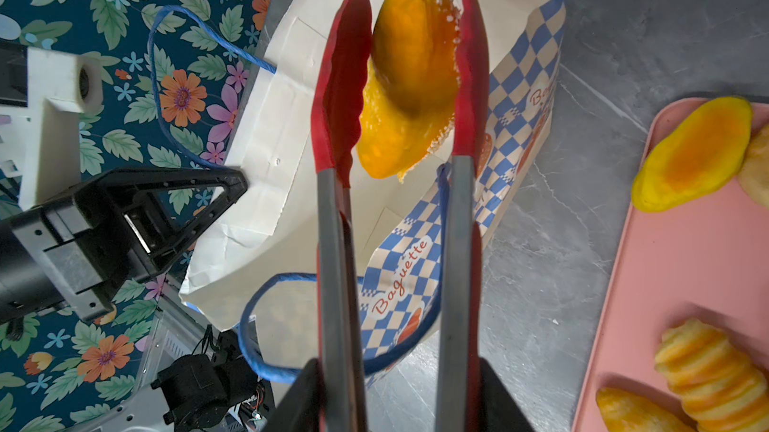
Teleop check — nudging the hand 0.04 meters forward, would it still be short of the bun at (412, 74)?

yep

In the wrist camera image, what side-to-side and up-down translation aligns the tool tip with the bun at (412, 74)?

right by 0.01 meters; up by 0.07 meters

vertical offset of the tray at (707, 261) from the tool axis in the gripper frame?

down by 0.11 meters

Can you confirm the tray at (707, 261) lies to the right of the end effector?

yep

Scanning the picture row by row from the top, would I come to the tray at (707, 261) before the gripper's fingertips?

yep

